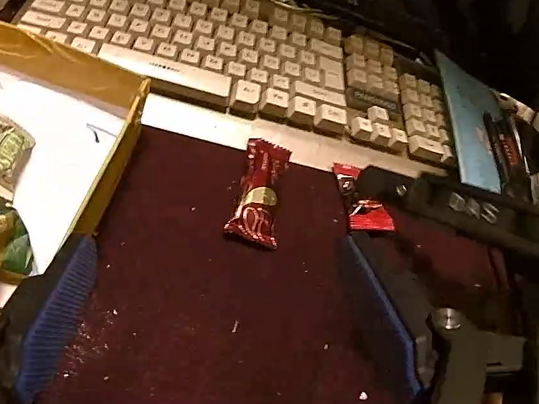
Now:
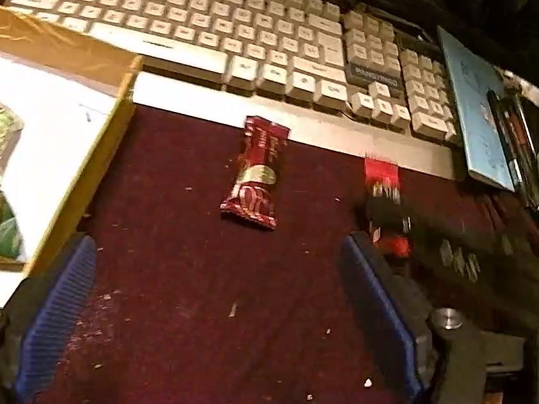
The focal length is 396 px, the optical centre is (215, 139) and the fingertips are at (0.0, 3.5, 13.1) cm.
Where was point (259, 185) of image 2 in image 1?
[261, 207]
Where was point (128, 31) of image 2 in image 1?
[135, 53]
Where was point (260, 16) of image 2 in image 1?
[264, 40]
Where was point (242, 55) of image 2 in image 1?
[246, 79]
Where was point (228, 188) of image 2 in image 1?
[231, 209]
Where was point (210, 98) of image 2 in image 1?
[215, 120]
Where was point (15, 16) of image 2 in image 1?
[25, 35]
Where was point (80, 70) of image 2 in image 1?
[89, 90]
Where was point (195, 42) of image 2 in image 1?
[200, 65]
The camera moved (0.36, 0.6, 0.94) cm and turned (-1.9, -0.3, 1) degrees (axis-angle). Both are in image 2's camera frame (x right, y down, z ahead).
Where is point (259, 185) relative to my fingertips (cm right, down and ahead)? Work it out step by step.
Match in image 1: (261, 207)
Lens distortion: small
Without the rotation = (261, 207) rotated by (1.9, 0.3, -1) degrees = (264, 193)
Parallax in y = 193 - 185 = 8 px, too small to triangulate
Depth ≈ 23.8 cm
Right of the camera = (x - centre x) * depth / focal length = (259 - 215) * 23.8 / 396 = 2.6 cm
Down from the camera = (y - centre y) * depth / focal length = (185 - 139) * 23.8 / 396 = 2.8 cm
Offset = (right, down, depth) - fingertips = (2.6, 2.8, 23.8) - (0.0, 3.5, 13.1) = (2.6, -0.7, 10.7) cm
If I closed now, would that point be between the fingertips? no
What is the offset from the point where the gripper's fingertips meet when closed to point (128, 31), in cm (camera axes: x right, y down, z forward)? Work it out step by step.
Match in image 1: (135, 53)
Lens distortion: too large to triangulate
Depth ≈ 28.0 cm
Right of the camera ≈ -6.5 cm
Down from the camera ≈ -7.9 cm
Offset = (right, down, depth) - fingertips = (-6.5, -7.9, 28.0) - (0.0, 3.5, 13.1) = (-6.5, -11.4, 14.9) cm
If I closed now, would that point be between the fingertips? no
